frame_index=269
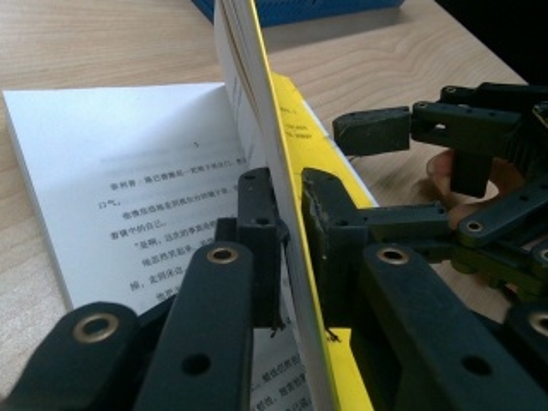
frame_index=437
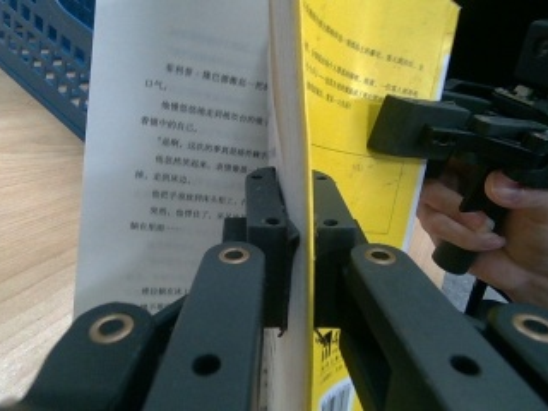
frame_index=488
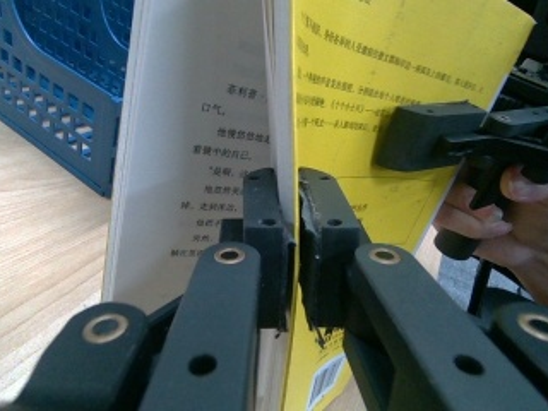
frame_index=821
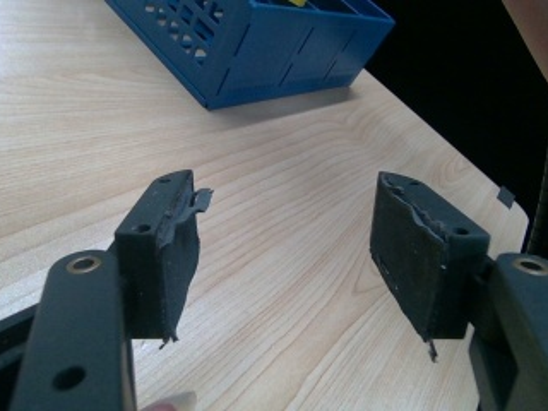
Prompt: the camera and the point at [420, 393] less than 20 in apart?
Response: Yes.

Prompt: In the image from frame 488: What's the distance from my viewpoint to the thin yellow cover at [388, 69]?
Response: 5 in.

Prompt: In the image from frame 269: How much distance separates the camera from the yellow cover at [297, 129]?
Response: 8 in.

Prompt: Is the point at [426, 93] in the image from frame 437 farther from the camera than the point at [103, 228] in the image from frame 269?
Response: Yes.

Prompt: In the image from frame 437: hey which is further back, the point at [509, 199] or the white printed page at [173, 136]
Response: The point at [509, 199].

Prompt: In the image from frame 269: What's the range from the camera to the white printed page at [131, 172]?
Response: 6 in.

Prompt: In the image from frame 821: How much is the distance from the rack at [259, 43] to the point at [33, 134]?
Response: 7 in.

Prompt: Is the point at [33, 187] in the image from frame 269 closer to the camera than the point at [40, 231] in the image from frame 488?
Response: Yes.

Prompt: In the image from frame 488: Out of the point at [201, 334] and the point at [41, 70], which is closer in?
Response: The point at [201, 334].

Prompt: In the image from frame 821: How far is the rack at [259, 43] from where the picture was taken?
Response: 11 in.

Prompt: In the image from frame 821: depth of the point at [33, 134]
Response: 8 in.

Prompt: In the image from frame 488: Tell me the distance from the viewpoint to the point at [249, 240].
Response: 3 in.

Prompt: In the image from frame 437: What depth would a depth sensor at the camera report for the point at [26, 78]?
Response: 13 in.

